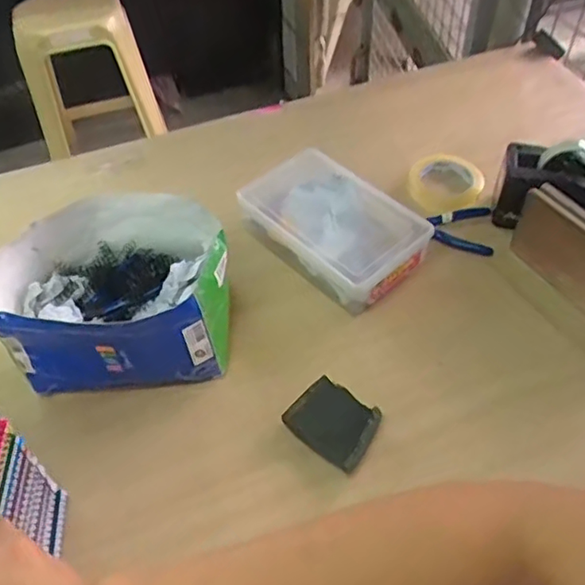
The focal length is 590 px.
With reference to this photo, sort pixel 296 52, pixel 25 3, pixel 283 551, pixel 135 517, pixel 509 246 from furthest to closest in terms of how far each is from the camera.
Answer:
1. pixel 296 52
2. pixel 25 3
3. pixel 509 246
4. pixel 135 517
5. pixel 283 551

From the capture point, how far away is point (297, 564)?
0.294m

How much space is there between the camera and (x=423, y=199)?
92.7cm

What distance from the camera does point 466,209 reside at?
923mm

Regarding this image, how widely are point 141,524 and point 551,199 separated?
2.044 feet

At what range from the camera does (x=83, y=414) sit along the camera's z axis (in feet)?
2.457

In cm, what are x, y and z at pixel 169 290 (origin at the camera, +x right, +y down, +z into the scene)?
(-14.4, -0.2, 68.7)

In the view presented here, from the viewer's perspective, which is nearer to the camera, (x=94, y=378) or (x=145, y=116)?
(x=94, y=378)

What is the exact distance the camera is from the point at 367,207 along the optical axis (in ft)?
2.775

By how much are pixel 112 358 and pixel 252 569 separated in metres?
0.402

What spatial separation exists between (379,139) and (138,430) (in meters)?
0.963

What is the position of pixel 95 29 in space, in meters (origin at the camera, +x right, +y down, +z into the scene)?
(-0.679, -0.909, 2.025)

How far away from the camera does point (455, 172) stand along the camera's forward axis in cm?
95.4

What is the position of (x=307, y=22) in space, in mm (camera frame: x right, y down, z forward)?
(56, -1028, 2237)

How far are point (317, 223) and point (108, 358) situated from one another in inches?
13.59

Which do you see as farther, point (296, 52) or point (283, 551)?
point (296, 52)

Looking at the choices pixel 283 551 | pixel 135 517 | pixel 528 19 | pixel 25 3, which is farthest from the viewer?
pixel 25 3

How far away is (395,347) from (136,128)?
82.30 inches

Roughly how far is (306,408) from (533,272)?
1.231 ft

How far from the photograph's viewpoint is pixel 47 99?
217.2 cm

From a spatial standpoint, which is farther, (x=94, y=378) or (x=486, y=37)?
(x=486, y=37)

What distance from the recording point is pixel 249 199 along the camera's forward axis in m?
0.828

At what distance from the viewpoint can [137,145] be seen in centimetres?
104.1
